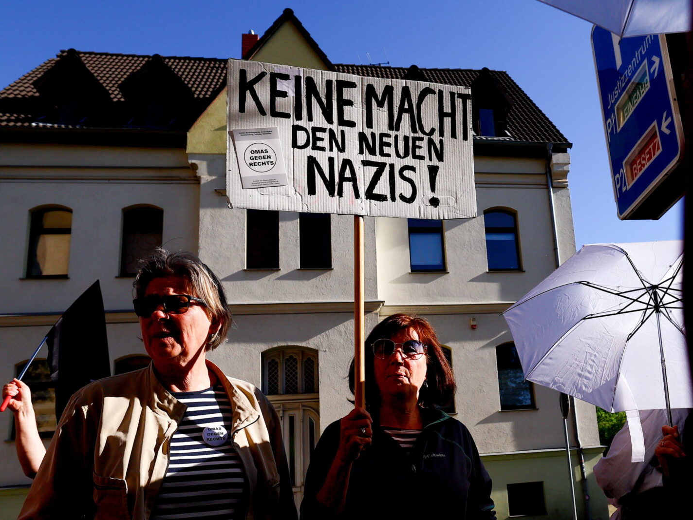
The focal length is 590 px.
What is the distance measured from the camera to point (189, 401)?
8.10 feet

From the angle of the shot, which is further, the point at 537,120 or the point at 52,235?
the point at 537,120

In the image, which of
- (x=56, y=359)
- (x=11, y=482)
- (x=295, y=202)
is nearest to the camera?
(x=295, y=202)

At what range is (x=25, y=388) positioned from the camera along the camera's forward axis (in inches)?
112

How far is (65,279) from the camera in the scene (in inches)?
449

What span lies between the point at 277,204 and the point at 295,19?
36.0ft

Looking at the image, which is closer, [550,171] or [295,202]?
[295,202]

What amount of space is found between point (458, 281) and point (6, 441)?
9.10m

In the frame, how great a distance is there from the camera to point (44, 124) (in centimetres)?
1226

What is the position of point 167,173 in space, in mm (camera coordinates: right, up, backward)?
(-3737, 1802, -12254)

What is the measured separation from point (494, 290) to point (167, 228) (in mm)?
6928

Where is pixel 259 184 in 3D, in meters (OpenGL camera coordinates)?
(-0.42, 0.37, -2.87)

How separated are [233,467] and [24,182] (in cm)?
1157

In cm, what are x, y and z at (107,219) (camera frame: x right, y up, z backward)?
(-484, 82, -1184)

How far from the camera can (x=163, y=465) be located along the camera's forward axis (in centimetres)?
225

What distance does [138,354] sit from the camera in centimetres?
1118

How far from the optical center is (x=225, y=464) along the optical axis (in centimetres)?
235

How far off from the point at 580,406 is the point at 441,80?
906 cm

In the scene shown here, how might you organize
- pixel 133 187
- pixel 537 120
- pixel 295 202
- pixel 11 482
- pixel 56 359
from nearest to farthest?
pixel 295 202 → pixel 56 359 → pixel 11 482 → pixel 133 187 → pixel 537 120

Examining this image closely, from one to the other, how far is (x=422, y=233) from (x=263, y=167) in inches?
398

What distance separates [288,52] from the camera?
12.6 metres

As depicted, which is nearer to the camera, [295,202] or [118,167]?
[295,202]

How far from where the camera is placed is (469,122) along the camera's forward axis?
3341 mm
